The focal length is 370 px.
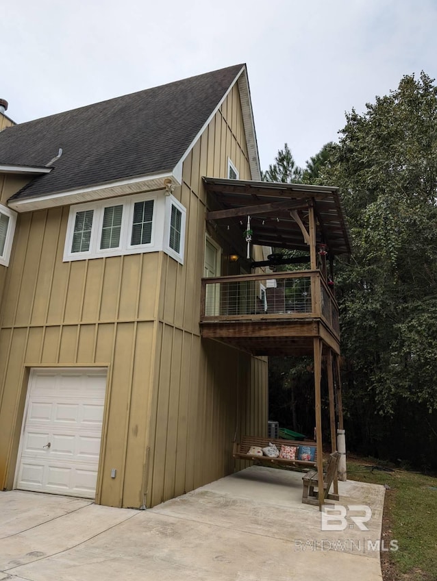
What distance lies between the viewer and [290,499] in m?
6.68

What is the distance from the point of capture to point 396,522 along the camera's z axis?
5.68 m

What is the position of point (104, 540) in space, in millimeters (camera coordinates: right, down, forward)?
(-1325, 2908, 4340)

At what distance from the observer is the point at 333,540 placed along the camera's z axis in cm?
470

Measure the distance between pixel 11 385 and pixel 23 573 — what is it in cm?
428

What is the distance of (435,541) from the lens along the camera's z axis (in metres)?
4.86

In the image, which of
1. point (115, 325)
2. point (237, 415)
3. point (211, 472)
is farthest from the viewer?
point (237, 415)

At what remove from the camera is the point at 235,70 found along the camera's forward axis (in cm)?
1107

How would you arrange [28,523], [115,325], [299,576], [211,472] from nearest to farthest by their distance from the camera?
[299,576] < [28,523] < [115,325] < [211,472]

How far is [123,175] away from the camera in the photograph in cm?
682

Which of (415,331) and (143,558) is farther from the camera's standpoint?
(415,331)

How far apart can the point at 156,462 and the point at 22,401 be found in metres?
2.93

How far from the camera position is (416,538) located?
4.93 m

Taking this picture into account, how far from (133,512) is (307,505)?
289cm

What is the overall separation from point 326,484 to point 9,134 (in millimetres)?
14834

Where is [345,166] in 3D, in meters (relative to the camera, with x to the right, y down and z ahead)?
(4.88, -4.75, 14.35)

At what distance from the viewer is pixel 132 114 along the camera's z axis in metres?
10.4

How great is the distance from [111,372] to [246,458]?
3.81m

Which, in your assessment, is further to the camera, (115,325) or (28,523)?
(115,325)

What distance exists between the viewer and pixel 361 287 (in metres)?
14.2

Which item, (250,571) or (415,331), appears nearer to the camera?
(250,571)

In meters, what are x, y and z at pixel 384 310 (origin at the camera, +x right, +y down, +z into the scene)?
(5.39, 0.66, 12.13)

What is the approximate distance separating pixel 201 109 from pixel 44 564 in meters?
8.93
